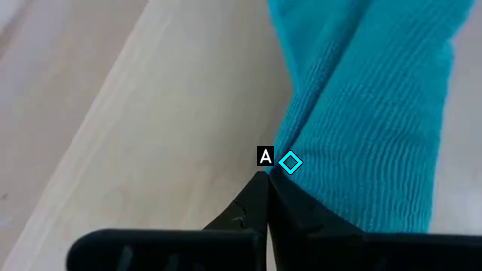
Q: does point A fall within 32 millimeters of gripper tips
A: yes
